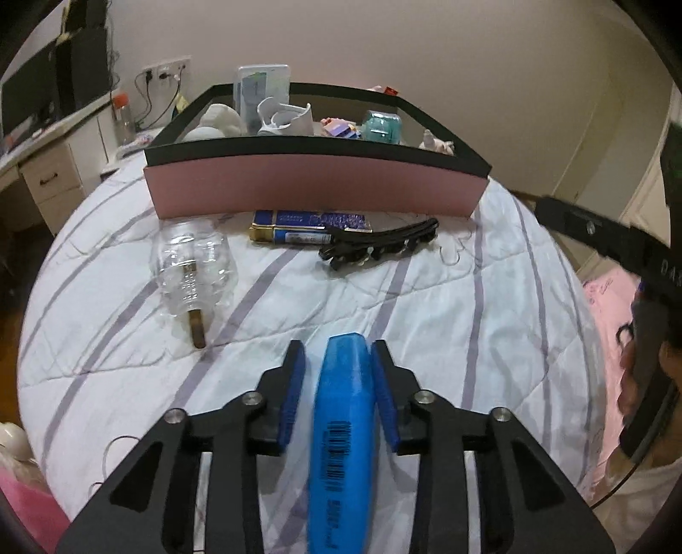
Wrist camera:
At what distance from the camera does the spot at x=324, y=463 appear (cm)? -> 7.8 cm.
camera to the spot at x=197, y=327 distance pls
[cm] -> 11.2 cm.
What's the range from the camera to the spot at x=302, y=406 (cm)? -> 10.6 cm.
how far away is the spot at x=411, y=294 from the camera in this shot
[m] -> 0.156 m.
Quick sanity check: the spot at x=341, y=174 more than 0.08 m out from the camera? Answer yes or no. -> Yes.
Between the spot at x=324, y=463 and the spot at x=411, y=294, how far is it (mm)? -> 110 mm.
